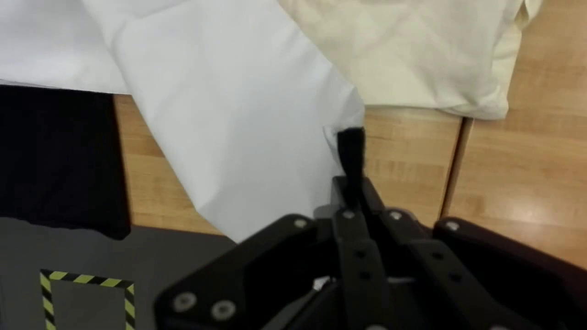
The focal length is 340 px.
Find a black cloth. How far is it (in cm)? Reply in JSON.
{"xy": [60, 156], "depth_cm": 41.8}
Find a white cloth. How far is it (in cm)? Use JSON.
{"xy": [247, 115], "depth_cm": 18.3}
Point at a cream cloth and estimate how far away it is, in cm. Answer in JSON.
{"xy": [426, 60], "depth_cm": 35.2}
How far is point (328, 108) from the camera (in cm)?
16.8
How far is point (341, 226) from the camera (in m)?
0.119
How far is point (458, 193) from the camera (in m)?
0.394
